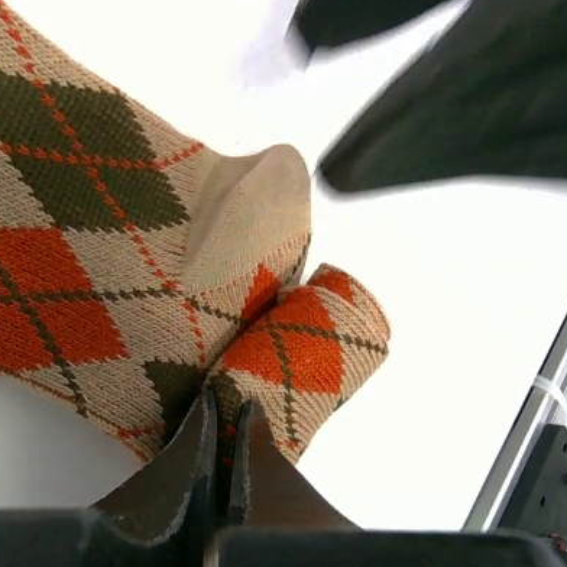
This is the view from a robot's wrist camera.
### Camera view: the argyle sock seen at (6, 217) left or right of the gripper?
Left.

### Distance the end effector must still advance to draw even with the argyle sock seen at (6, 217)? Answer in centimeters.
1.4 cm.

